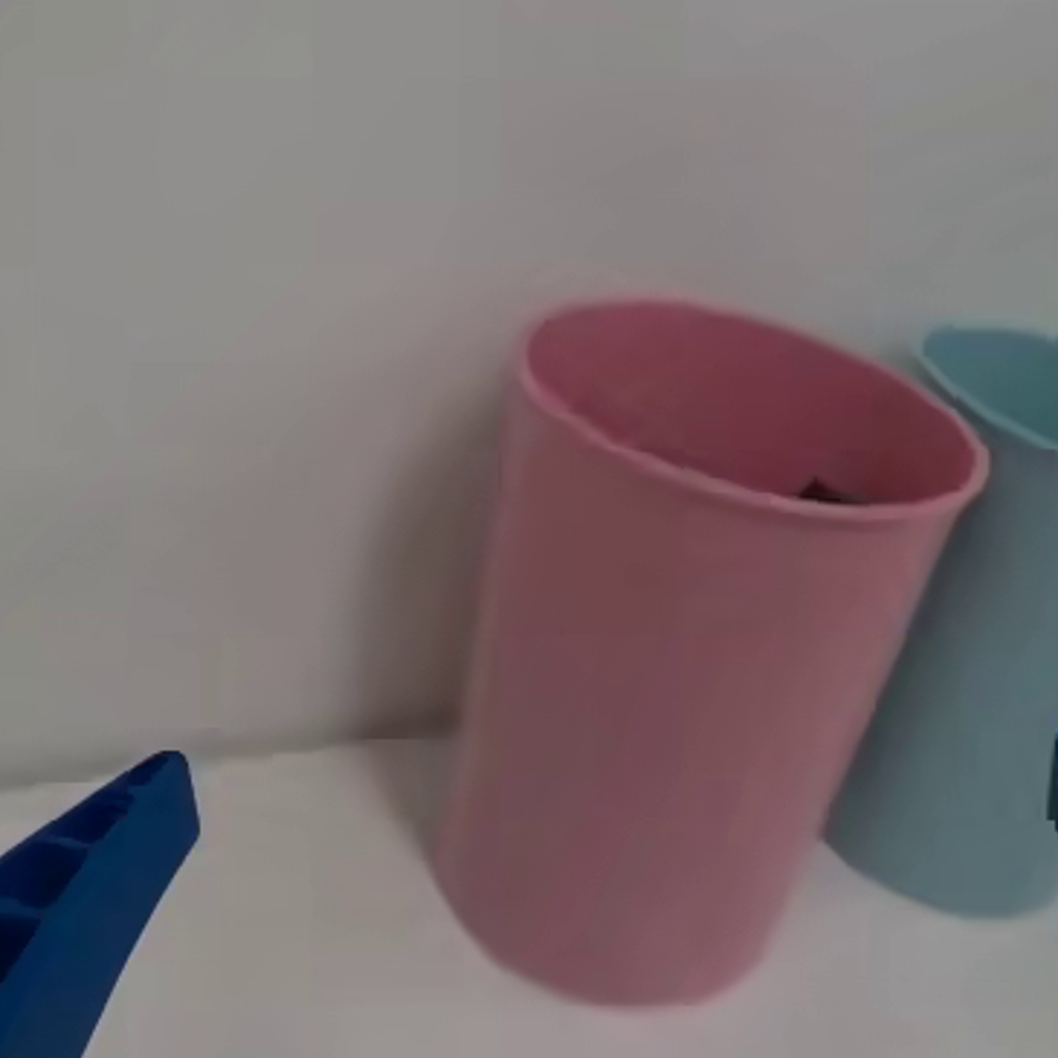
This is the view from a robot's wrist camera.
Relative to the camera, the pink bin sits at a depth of 353 mm.
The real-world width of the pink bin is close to 143 mm.
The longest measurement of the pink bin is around 264 mm.
